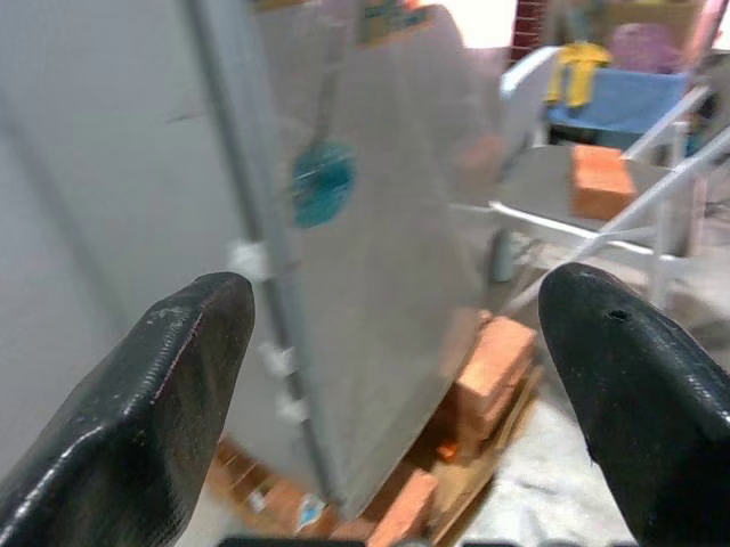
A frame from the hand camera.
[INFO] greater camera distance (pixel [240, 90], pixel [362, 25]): Pixel [362, 25].
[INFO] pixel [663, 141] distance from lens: 102.4 centimetres.
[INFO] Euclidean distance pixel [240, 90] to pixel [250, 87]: 0.9 centimetres.
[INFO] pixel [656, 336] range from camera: 6.8 centimetres.
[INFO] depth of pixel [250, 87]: 29.2 centimetres.
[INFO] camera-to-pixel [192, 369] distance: 6.9 centimetres.
